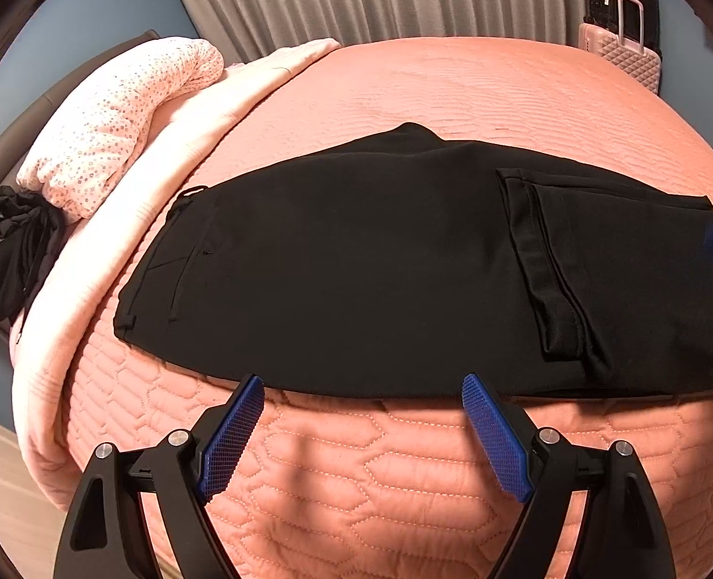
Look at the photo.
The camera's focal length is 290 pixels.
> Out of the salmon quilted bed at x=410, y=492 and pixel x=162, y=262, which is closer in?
salmon quilted bed at x=410, y=492
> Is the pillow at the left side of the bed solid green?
No, it is white with a small speckled pattern.
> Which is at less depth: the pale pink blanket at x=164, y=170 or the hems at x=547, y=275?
hems
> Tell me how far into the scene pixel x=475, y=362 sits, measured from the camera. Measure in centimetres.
13.5
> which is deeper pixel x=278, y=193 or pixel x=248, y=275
pixel x=278, y=193
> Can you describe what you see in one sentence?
A pair of partly folded black trousers lies on a salmon quilted bed in front of my two gripper fingers, with a patterned pillow to the left and a pink suitcase and grey curtain in the background.
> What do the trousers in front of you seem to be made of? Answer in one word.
Fabric
